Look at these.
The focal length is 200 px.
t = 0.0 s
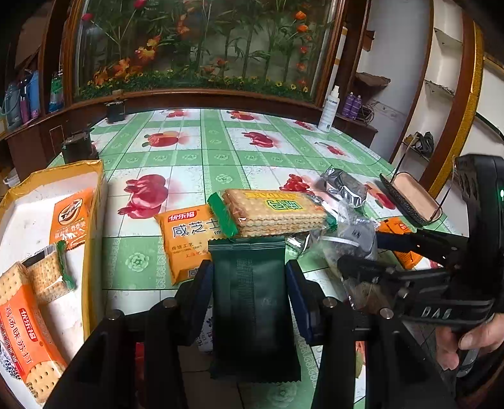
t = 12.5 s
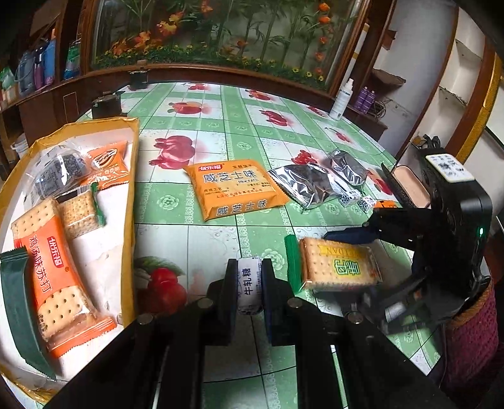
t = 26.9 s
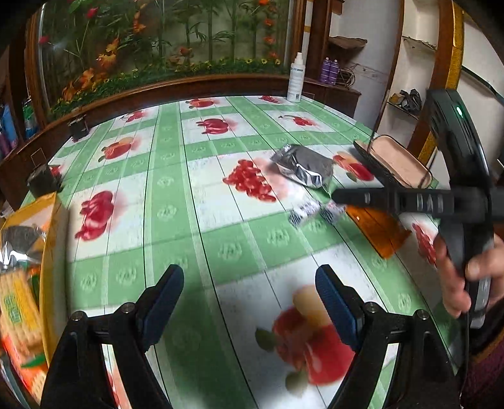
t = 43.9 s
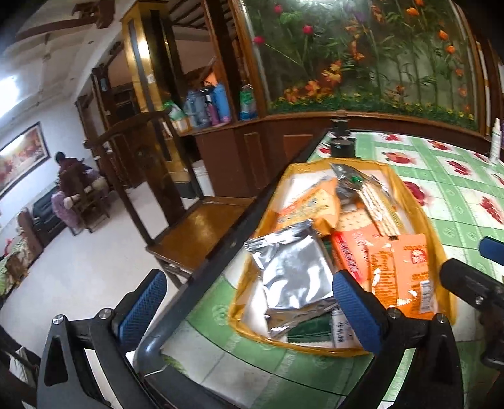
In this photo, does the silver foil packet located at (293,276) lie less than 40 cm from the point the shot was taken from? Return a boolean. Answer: true
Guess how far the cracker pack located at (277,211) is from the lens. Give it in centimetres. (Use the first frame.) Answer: 15.8 cm
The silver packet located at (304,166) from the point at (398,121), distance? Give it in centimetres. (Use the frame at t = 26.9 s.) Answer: 130.2 cm
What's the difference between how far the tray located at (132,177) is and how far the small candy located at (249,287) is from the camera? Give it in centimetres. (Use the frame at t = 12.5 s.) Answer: 3.5 cm
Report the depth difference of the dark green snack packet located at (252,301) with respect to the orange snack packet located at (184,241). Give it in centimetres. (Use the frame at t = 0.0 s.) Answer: -5.1 cm
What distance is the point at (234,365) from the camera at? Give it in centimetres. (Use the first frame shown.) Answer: 8.1 cm
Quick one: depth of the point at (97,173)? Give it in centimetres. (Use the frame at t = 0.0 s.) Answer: 18.4 cm
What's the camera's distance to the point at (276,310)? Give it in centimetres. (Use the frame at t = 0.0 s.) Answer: 10.2 cm
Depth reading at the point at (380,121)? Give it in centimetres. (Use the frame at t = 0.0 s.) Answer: 137.6 cm
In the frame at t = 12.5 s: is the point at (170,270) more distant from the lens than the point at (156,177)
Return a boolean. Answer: false
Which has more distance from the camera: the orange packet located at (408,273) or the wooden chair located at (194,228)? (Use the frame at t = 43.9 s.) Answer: the wooden chair
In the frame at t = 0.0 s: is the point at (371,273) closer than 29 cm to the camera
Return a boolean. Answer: true
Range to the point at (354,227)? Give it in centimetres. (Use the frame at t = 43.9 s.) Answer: 18.6 cm
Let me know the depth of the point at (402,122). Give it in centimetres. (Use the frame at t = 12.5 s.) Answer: 122.4 cm
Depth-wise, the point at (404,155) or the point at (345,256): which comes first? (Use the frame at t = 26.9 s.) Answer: the point at (345,256)
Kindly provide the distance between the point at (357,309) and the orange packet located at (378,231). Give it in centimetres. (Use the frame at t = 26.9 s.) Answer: 16.7 cm
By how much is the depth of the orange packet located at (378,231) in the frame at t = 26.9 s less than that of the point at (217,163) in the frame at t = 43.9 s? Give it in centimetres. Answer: 148.4 cm
